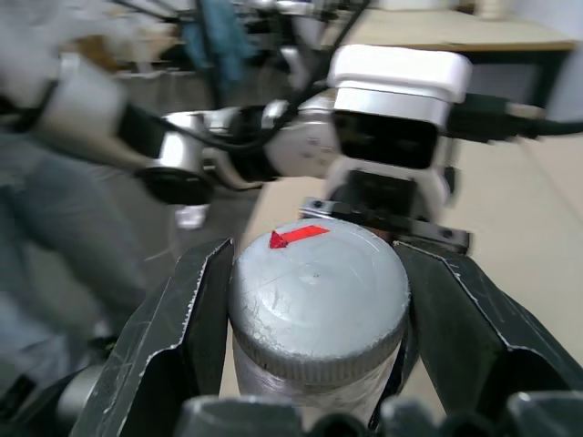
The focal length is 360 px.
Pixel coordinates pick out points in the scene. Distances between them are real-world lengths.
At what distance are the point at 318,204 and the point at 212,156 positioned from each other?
0.14 m

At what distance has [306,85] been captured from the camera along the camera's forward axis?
0.683 feet

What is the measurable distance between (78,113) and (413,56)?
0.22m

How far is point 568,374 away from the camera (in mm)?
57

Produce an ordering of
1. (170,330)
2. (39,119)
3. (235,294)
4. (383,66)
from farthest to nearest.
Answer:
(39,119) > (383,66) > (235,294) > (170,330)

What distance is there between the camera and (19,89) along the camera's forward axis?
0.22m

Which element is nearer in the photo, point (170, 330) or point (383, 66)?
point (170, 330)

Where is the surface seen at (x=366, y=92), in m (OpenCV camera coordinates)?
(0.031, -0.049, 0.139)

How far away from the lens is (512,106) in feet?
0.46

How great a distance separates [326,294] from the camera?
82 mm

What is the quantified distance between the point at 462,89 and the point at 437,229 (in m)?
0.06

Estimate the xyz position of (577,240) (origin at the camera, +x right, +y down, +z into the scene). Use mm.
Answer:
(295, 23, 360)

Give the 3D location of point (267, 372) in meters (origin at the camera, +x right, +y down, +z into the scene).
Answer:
(-0.004, 0.034, 0.079)

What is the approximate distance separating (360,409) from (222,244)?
0.05 metres

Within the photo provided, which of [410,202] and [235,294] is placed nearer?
[235,294]

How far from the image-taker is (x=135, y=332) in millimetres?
62

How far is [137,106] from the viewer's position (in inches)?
11.14

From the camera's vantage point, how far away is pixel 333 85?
0.15 meters

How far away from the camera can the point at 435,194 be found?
0.592ft

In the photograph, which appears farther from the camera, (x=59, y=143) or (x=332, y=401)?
(x=59, y=143)

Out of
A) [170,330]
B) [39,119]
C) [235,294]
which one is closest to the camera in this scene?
[170,330]

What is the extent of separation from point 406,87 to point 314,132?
114mm
